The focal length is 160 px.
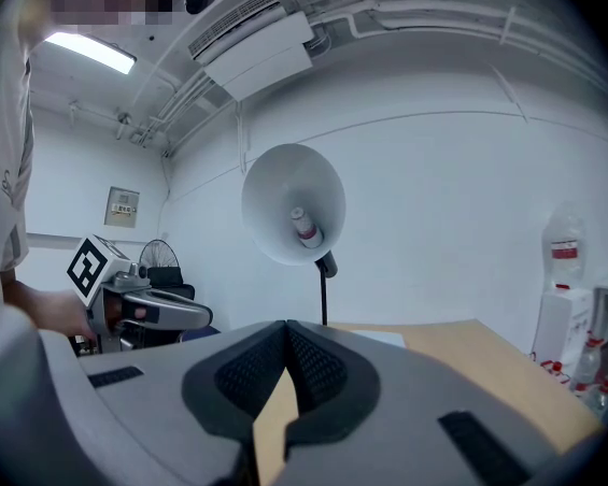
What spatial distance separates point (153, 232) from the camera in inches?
79.10

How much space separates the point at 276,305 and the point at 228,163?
5.149 feet

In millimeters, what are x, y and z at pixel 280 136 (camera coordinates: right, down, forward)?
(-205, -1002, 1343)

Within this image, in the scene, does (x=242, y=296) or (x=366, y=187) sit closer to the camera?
(x=366, y=187)

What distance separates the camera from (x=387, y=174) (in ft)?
3.185

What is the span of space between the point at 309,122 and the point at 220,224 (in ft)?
4.317

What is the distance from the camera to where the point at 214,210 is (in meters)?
1.620

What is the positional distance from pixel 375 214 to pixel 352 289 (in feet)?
1.645

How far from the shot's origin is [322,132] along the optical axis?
1.177m

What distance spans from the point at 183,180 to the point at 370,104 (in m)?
2.601

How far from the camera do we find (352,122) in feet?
3.543

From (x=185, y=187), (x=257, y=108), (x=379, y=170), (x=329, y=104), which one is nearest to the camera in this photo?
(x=379, y=170)

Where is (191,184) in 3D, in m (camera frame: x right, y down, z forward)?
(-1.580, -0.839, 1.902)

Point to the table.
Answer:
[460, 342]

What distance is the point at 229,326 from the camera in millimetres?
1413

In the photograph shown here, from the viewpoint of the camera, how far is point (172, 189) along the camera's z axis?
7.088 feet

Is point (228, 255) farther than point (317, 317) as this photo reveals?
Yes

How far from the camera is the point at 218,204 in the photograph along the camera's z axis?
1596 mm
